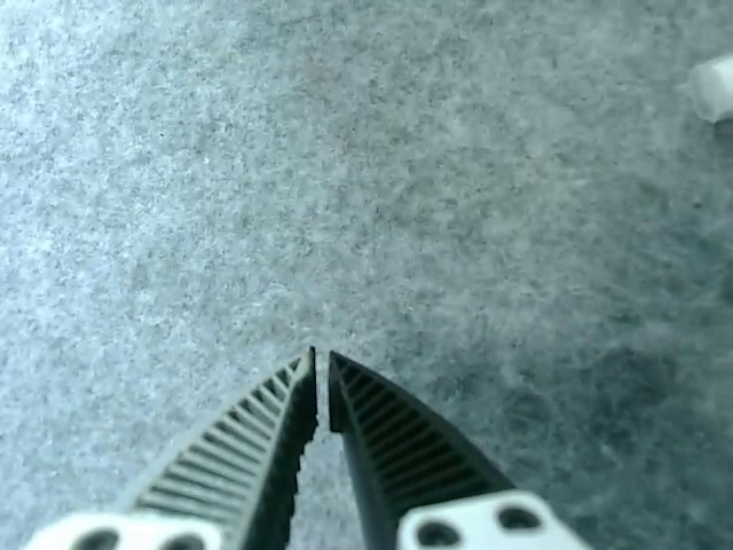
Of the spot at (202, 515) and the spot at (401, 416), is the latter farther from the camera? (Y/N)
Y

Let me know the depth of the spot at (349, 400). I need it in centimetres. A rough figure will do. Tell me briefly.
The camera is 11 centimetres from the spot at (349, 400).

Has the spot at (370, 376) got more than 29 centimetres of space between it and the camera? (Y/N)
N

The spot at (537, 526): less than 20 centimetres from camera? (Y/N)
Y

